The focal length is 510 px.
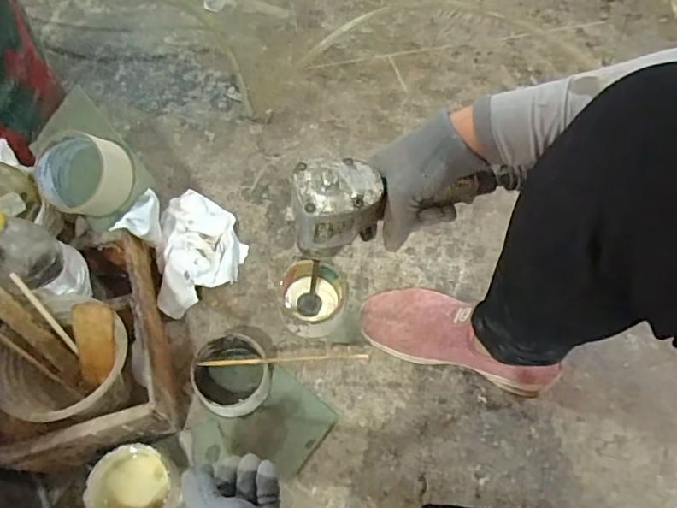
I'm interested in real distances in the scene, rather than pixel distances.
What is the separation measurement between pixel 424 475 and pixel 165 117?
0.636 meters

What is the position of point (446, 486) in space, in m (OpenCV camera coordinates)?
(0.119, 0.255, 0.559)

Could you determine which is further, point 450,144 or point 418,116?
point 418,116

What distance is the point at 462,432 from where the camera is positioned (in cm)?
58.7

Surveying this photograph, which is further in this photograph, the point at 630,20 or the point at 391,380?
the point at 630,20

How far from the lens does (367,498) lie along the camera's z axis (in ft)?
1.808

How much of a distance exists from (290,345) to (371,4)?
670 millimetres

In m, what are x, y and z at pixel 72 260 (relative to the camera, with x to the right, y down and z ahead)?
(-0.271, 0.007, 0.517)

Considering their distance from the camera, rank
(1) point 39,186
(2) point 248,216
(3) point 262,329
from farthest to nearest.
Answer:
1. (2) point 248,216
2. (3) point 262,329
3. (1) point 39,186

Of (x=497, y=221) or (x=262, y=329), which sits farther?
(x=497, y=221)

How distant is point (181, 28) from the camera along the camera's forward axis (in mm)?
889

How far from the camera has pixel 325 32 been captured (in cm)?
90.0

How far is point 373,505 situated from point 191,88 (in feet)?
2.201

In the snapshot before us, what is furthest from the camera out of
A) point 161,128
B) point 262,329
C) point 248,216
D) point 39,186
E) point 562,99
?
point 161,128

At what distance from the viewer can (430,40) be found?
904mm

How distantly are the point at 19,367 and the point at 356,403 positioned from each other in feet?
1.146

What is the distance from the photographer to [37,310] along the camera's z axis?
0.472m

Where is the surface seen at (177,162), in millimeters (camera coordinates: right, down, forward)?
(-240, -136, 758)

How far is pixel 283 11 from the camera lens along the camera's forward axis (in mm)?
924

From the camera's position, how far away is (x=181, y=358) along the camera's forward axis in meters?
0.620

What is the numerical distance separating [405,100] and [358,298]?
365 millimetres

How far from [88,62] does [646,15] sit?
3.382 ft

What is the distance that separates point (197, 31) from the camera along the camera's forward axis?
88.4 cm
